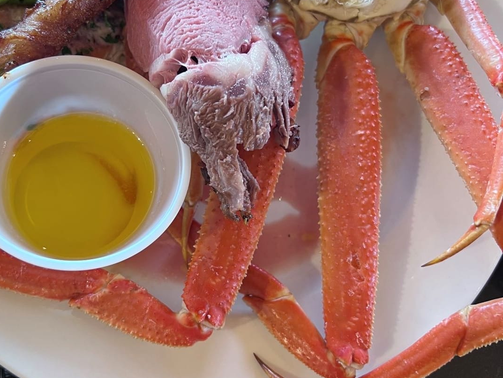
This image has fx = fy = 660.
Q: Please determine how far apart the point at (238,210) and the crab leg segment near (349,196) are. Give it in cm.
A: They're about 4.4 cm apart.
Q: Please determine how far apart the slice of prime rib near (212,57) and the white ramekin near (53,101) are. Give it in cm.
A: They're about 6.5 cm apart.
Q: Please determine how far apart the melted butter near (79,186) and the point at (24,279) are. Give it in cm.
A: They're about 4.3 cm apart.
